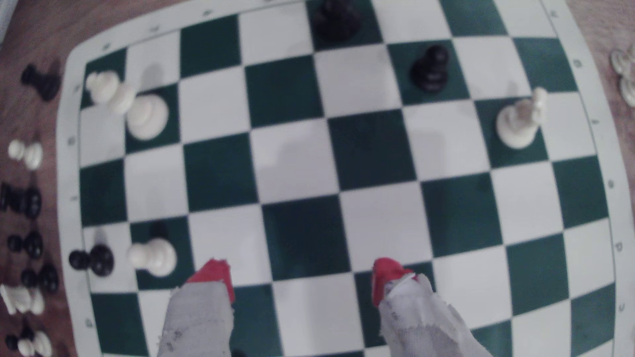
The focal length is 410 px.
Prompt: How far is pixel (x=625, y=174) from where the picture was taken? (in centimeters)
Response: 18.4 cm

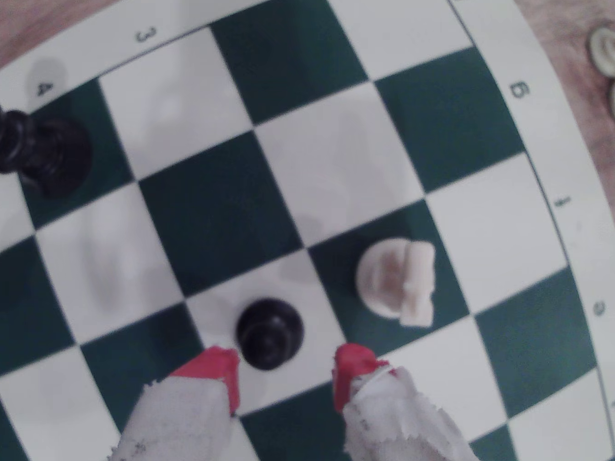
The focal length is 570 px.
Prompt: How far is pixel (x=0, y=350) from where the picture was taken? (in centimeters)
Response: 15.7 cm

